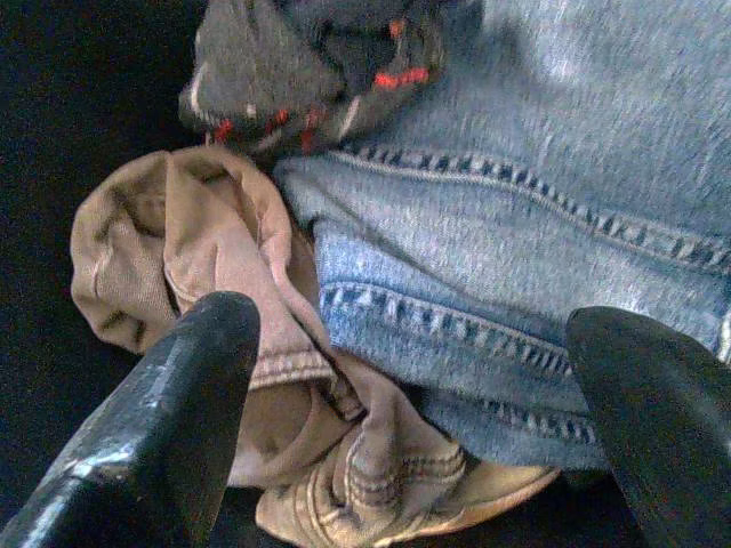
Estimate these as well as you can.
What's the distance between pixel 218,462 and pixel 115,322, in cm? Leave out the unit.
9.6
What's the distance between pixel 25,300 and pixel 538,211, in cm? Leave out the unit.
16.7
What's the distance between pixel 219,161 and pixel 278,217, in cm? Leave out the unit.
3.1
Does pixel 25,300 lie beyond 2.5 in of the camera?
yes
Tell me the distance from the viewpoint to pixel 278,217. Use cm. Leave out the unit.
15.9
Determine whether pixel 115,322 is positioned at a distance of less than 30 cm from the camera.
yes
